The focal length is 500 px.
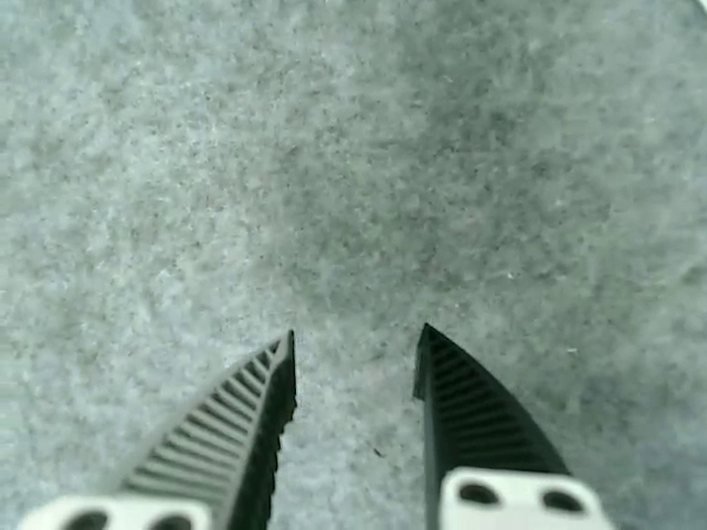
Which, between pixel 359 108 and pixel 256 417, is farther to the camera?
pixel 359 108

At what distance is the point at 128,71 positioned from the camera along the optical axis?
12.0 centimetres

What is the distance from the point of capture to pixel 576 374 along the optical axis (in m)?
0.13

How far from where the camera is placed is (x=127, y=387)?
130mm

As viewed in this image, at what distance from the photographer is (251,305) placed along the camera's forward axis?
0.411 ft

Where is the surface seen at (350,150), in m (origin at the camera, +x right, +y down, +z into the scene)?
(0.002, -0.026, 0.119)

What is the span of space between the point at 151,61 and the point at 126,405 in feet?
0.28

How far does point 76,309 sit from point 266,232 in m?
0.05

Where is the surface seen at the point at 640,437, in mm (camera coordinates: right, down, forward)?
(75, 45, 128)

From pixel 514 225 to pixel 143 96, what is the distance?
0.308 ft

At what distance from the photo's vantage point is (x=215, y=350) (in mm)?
127

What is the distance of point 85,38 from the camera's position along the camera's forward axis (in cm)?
12.0

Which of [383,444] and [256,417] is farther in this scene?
[383,444]

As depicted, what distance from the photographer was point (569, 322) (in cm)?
12.4

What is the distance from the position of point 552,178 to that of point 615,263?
2.5cm

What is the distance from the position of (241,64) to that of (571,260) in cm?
9.1

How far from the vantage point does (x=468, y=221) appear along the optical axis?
0.395 feet

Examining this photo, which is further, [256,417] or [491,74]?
[491,74]

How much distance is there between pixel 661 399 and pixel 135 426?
0.438ft

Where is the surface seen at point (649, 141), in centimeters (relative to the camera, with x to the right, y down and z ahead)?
(6.9, -2.6, 11.3)

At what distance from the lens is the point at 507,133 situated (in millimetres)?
117
